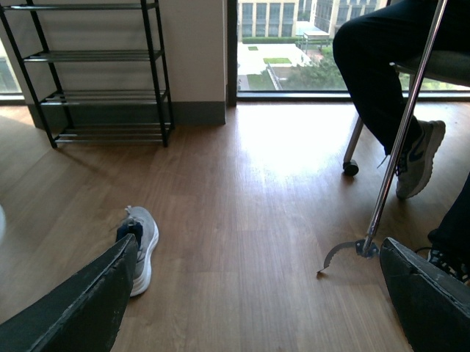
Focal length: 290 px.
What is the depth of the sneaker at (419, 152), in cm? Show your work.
Physical size ≈ 25.5 cm
Edges: (404, 198), (430, 121)
Size in the image = √((430 - 404)² + (198 - 121)²) = 81 px
Distance = focal length × physical size / size in the image = 290 × 25.5 / 81 = 91.3 cm
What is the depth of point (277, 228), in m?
0.85
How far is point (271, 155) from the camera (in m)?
1.21
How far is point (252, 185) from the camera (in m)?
1.03
